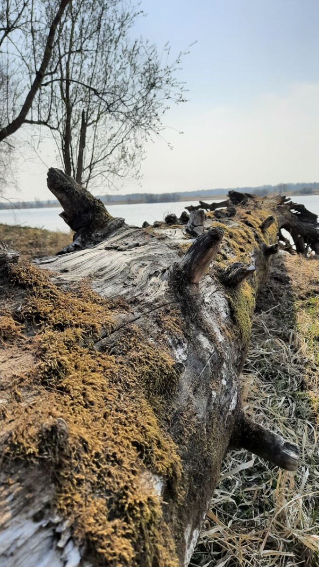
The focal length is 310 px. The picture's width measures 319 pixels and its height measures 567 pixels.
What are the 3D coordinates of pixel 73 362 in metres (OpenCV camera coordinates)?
(-0.32, 0.30, 1.18)

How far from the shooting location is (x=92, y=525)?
77 cm

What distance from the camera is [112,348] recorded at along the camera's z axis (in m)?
1.34

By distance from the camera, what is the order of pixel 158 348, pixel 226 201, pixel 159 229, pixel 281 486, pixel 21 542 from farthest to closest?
pixel 226 201 > pixel 159 229 > pixel 281 486 > pixel 158 348 > pixel 21 542

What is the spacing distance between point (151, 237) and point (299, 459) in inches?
81.9

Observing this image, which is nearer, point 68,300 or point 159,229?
point 68,300

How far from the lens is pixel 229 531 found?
1.63 metres

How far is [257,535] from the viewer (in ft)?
5.43

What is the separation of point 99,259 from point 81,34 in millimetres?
8819

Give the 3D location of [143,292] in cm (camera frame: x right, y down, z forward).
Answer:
(-9, 5, 180)

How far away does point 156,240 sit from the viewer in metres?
2.84

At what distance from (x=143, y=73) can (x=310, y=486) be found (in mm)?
9418

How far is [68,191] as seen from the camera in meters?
3.39

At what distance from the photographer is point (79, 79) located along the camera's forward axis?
8.59m

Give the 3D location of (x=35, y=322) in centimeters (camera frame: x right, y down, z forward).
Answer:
(-54, 17, 135)

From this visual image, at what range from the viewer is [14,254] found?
1.61 metres

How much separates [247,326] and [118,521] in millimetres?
1773

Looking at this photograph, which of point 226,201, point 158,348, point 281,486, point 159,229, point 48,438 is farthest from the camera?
point 226,201

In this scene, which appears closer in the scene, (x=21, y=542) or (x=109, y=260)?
(x=21, y=542)

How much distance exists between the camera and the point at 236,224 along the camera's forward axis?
4.11 metres

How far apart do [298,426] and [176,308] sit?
1.57 meters

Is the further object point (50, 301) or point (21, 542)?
point (50, 301)

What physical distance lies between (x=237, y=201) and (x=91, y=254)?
5.83 meters
